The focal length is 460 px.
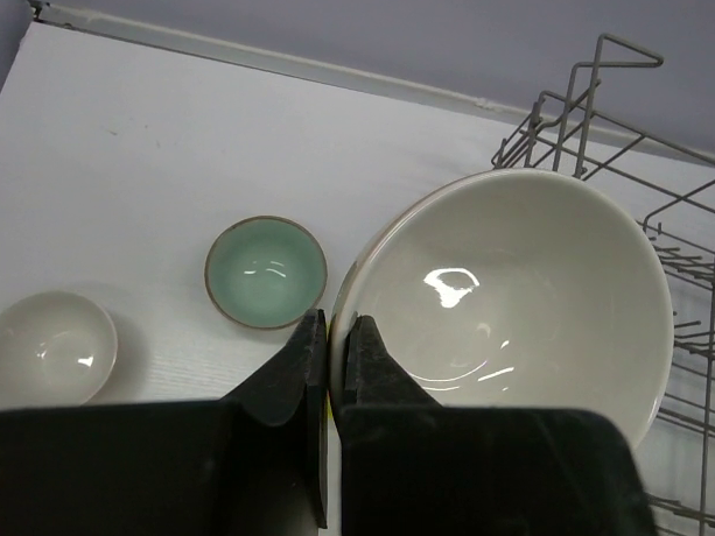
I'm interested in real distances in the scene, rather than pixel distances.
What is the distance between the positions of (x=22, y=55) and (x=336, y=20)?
1.252 feet

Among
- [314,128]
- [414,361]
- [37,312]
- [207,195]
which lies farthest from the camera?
[314,128]

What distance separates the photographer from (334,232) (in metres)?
0.551

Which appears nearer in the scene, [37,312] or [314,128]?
[37,312]

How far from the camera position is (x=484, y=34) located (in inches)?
22.10

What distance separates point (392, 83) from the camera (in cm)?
64.2

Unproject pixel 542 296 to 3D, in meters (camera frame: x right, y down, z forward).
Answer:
(0.072, 0.011, 0.175)

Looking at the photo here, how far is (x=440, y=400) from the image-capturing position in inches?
7.05

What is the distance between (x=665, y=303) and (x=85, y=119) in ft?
1.992

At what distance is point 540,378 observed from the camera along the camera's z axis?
0.177 meters

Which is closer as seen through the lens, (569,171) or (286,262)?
(286,262)

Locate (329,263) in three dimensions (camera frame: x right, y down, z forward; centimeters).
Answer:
(-3.3, -0.5, 53.7)

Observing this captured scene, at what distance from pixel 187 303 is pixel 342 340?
0.415m

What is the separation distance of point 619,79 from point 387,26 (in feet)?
1.050

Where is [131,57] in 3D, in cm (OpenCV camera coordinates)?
(-28.6, -26.6, 57.7)

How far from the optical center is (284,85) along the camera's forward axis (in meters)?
0.604

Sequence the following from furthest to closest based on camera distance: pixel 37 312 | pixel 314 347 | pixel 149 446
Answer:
pixel 37 312 > pixel 314 347 > pixel 149 446

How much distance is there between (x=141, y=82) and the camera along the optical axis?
568 mm

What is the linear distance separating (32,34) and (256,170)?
325mm

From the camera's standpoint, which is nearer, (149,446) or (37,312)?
(149,446)

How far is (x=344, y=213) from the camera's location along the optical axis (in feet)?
1.840

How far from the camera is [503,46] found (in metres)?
0.575

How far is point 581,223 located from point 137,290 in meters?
0.462
